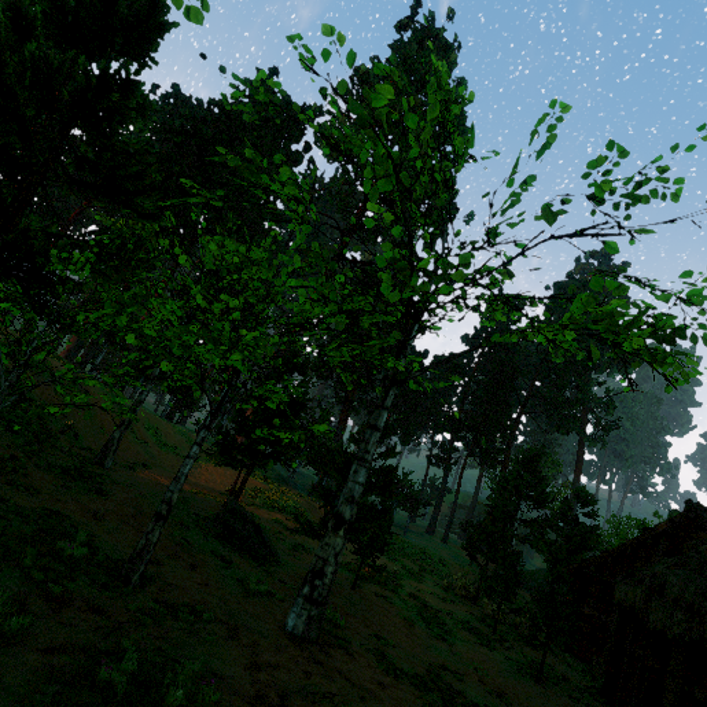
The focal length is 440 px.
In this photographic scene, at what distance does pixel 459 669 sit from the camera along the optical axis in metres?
12.8

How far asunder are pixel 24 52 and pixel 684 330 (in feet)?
53.1

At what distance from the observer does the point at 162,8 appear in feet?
44.2

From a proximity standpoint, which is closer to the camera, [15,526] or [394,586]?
[15,526]

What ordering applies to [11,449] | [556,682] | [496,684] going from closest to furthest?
[496,684] → [11,449] → [556,682]

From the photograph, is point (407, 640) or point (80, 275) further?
point (407, 640)

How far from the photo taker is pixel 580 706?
1332 cm

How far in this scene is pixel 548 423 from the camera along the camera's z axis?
65.1 m

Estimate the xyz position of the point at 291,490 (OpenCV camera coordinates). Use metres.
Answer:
(-5.27, 11.62, 36.96)

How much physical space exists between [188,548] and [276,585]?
2.98m

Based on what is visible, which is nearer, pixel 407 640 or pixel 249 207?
pixel 407 640

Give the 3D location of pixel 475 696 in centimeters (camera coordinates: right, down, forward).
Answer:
(317, 893, 1119)

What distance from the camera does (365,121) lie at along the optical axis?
337 inches

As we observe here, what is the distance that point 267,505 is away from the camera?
94.2 ft

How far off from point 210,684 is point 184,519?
23.4 ft

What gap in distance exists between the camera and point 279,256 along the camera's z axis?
1015 cm

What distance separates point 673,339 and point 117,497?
1496 centimetres

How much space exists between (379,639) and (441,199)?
12.4m

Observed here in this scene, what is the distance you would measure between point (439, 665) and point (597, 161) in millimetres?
13582

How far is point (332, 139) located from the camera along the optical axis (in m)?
10.7

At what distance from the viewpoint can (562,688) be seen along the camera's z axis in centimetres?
1443

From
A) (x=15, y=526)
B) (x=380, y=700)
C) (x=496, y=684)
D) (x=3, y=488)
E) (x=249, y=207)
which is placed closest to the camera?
(x=380, y=700)

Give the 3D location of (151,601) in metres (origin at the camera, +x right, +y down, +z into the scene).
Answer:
(-3.57, 4.38, 7.63)
